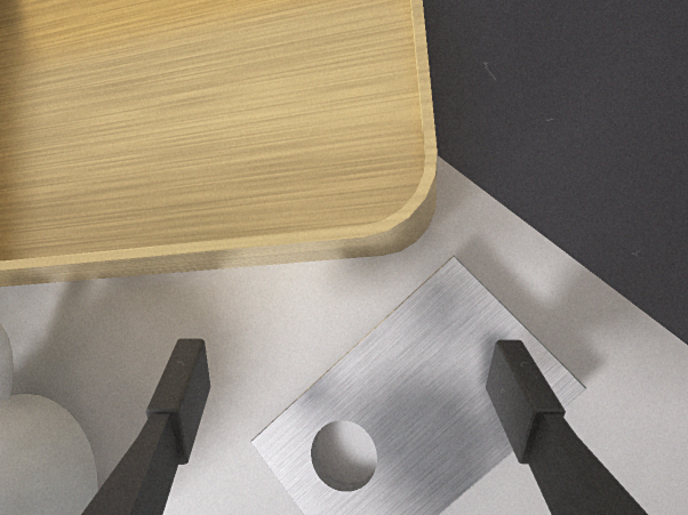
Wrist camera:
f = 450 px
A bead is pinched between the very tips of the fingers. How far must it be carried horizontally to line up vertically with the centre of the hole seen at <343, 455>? 1.4 in
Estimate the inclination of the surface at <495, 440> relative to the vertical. 90 deg
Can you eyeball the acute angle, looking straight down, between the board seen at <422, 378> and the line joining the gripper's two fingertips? 42 deg
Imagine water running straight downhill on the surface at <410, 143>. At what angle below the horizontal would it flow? 0 deg
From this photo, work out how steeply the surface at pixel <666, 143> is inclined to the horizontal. 0 deg
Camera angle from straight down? 13 deg
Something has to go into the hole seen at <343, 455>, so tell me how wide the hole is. 1.0 in
